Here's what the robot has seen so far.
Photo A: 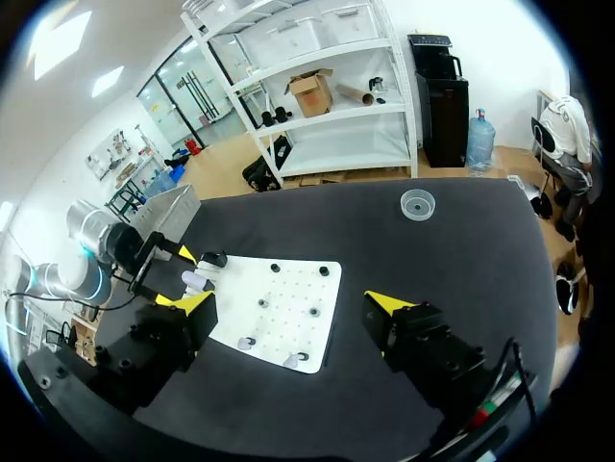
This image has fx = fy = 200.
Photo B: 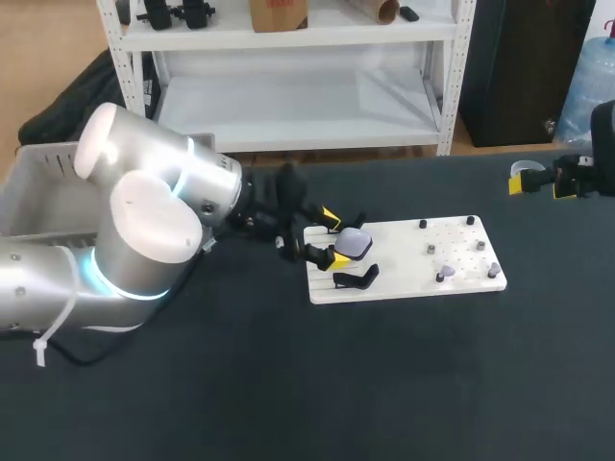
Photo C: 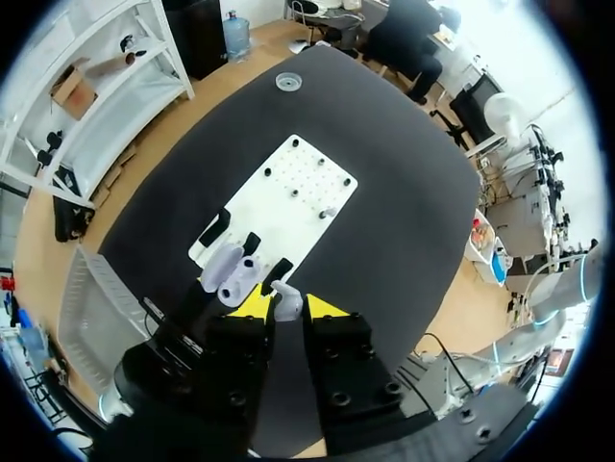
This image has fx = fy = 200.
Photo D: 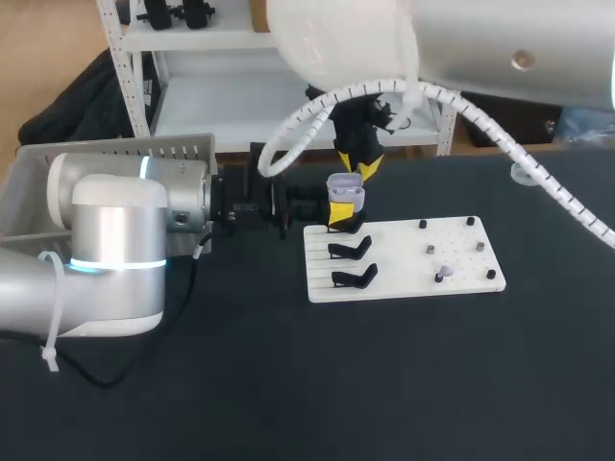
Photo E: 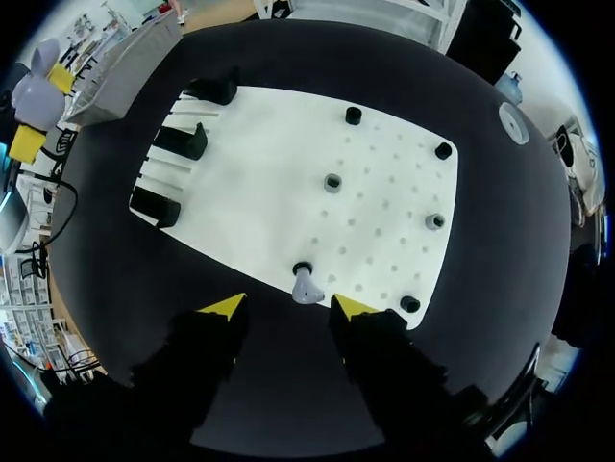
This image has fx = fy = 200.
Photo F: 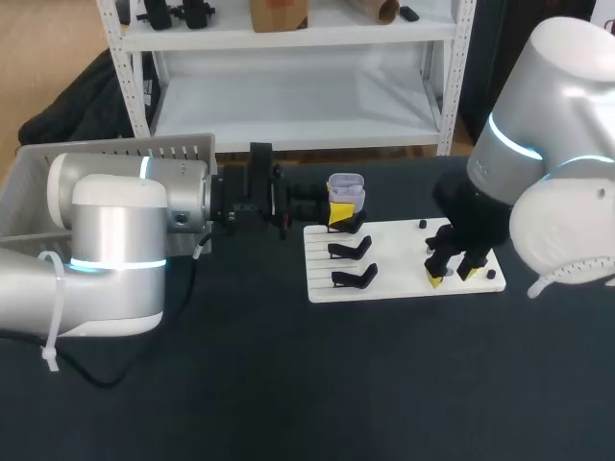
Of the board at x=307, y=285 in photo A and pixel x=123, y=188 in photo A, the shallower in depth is the board at x=307, y=285 in photo A.
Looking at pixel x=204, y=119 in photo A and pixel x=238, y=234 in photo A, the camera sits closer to pixel x=238, y=234 in photo A.
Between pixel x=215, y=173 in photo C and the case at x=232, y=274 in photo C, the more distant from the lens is pixel x=215, y=173 in photo C.
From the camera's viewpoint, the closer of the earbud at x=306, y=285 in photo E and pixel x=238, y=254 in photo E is the earbud at x=306, y=285 in photo E.
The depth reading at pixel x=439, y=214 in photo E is 0.12 metres.
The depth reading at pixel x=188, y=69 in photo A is 2.60 metres.
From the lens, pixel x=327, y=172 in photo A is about 1.67 metres away.
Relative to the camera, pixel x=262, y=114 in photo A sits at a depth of 1.35 metres.
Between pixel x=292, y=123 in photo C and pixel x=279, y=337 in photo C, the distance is 0.41 metres.
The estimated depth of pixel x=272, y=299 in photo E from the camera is 0.14 metres.
